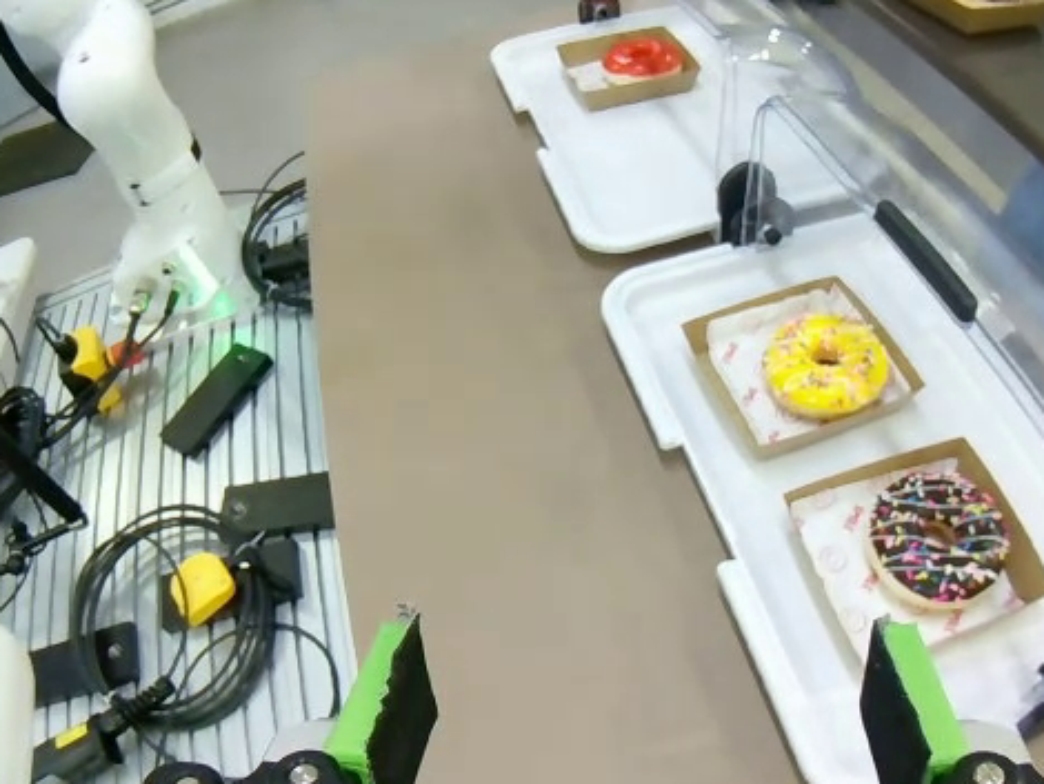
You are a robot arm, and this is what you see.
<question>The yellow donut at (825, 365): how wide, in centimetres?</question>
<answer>Around 9.2 centimeters.</answer>
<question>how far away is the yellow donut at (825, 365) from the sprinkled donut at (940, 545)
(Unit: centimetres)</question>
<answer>Around 17.0 centimeters.</answer>
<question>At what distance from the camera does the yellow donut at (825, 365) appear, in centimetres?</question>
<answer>Around 58.8 centimeters.</answer>
